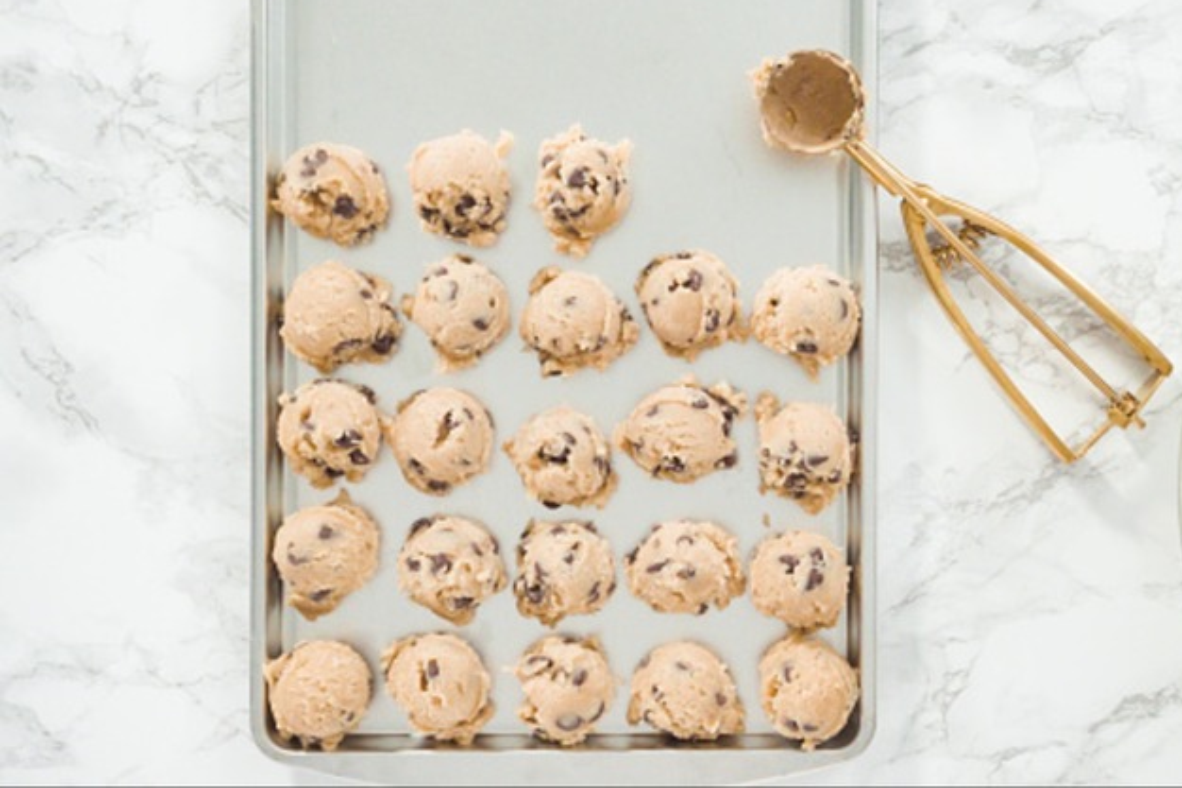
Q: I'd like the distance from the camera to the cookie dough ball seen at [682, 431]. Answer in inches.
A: Seen from the camera, the cookie dough ball seen at [682, 431] lies at a depth of 32.6 inches.
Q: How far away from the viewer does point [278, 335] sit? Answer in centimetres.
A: The distance from the camera to point [278, 335] is 83.1 centimetres.
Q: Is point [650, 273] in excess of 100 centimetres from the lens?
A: no
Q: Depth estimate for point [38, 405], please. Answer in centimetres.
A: The depth of point [38, 405] is 87.1 centimetres.
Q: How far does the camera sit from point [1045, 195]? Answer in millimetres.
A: Looking through the camera, point [1045, 195] is about 879 millimetres away.
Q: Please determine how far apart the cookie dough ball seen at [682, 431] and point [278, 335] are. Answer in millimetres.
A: distance from the cookie dough ball seen at [682, 431] to point [278, 335] is roughly 154 millimetres
